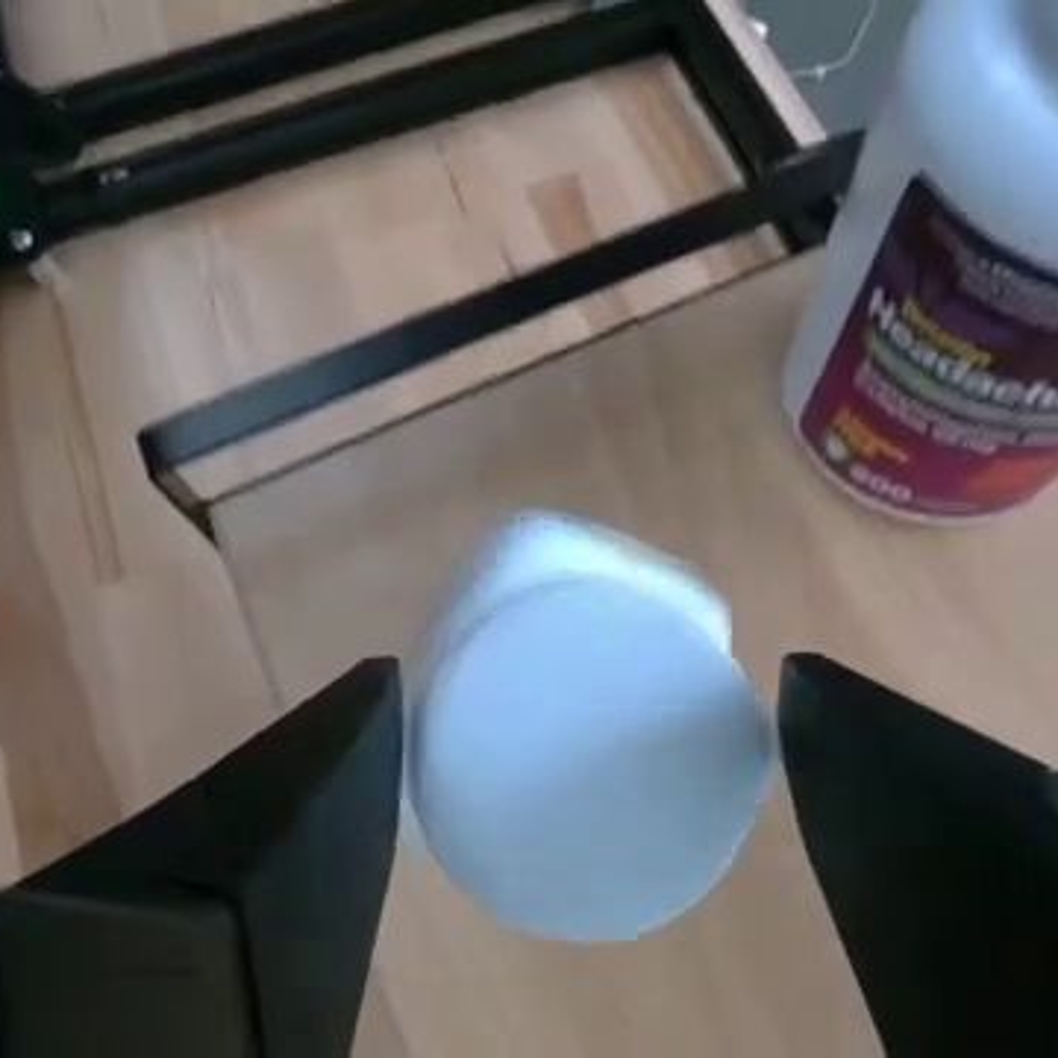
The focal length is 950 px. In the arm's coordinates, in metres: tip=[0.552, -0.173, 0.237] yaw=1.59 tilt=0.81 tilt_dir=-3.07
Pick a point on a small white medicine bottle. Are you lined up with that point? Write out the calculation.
Small white medicine bottle: pixel (583, 756)
Going straight down, the gripper lands at: (604, 687)
Error right in the image ≈ -0.002 m
Error up in the image ≈ -0.009 m
Image right, in the arm's axes = (cos(yaw), sin(yaw)) = (cos(1.59), sin(1.59)) = (-0.019, 1.000)
Image up, in the arm's axes = (-sin(yaw), cos(yaw)) = (-1.000, -0.019)
Move = error right * image right + error up * image up = -0.002 * (-0.019, 1.000) + (-0.009) * (-1.000, -0.019) = (0.009, -0.002) m
Target = tip + move = (0.552, -0.173) + (0.009, -0.002) = (0.561, -0.175) m
Distance to move = sqrt(0.009^2 + (-0.002)^2) = 0.009 m
Lined up (within 0.02 m)? 0.009 < 0.02, so yes
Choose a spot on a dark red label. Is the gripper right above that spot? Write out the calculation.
Dark red label: pixel (997, 354)
Going straight down, the gripper lands at: (604, 687)
Error right in the image ≈ 0.061 m
Error up in the image ≈ 0.052 m
Image right, in the arm's axes = (cos(yaw), sin(yaw)) = (cos(1.59), sin(1.59)) = (-0.019, 1.000)
Image up, in the arm's axes = (-sin(yaw), cos(yaw)) = (-1.000, -0.019)
Move = error right * image right + error up * image up = 0.061 * (-0.019, 1.000) + 0.052 * (-1.000, -0.019) = (-0.053, 0.060) m
Target = tip + move = (0.552, -0.173) + (-0.053, 0.060) = (0.499, -0.113) m
Distance to move = sqrt((-0.053)^2 + 0.060^2) = 0.080 m
Lined up (within 0.02 m)? 0.080 >= 0.02, so no
